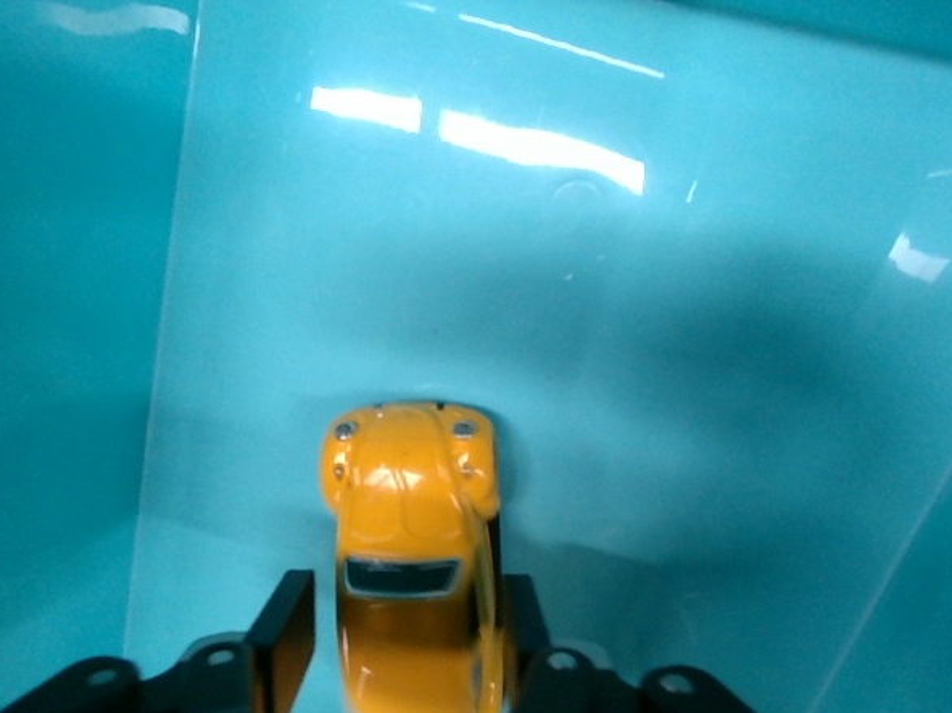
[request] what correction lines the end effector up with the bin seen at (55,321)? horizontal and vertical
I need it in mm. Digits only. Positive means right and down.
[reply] [-85, -81]
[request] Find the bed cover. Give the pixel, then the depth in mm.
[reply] bed cover not visible
